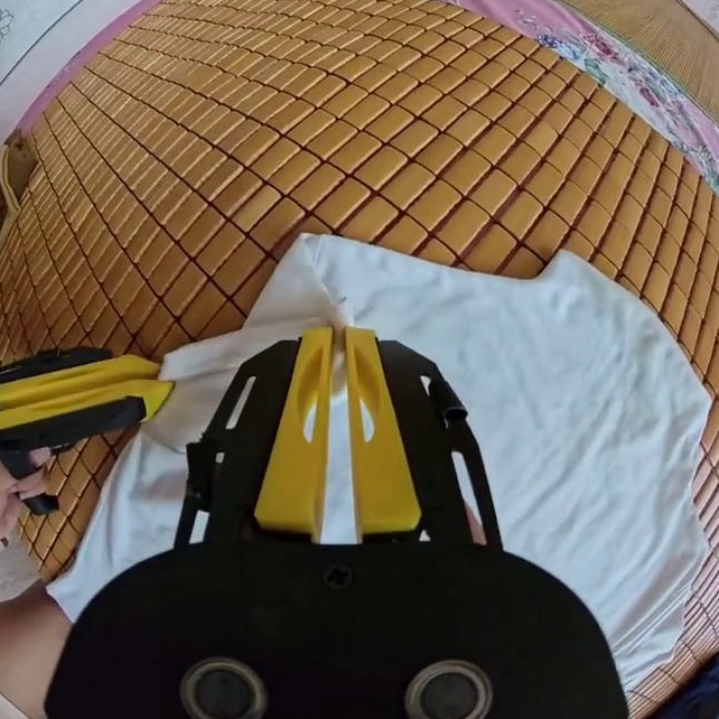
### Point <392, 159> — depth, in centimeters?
approx. 20 cm

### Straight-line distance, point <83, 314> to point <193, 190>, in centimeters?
approx. 16 cm

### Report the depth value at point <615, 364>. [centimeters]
approx. 18 cm

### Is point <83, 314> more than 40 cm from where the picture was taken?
no

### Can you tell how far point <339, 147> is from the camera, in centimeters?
approx. 21 cm

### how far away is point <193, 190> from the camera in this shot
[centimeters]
approx. 22 cm

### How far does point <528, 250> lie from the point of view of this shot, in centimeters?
approx. 19 cm

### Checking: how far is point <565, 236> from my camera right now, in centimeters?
approx. 19 cm

